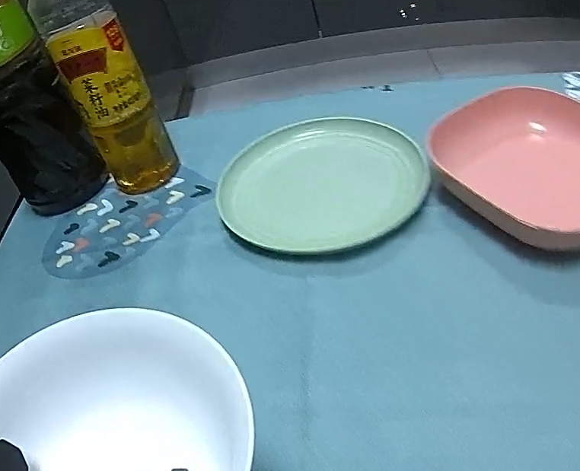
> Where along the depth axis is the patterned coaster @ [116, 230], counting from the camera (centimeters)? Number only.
40.4
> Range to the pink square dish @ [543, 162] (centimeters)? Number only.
36.3
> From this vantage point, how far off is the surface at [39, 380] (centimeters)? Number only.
16.1
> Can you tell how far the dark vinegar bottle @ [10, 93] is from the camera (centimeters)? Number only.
36.9
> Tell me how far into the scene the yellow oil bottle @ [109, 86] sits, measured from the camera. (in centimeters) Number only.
36.9
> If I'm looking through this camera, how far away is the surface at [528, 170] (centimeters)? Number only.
36.2
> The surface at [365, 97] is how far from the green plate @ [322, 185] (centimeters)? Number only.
11.9
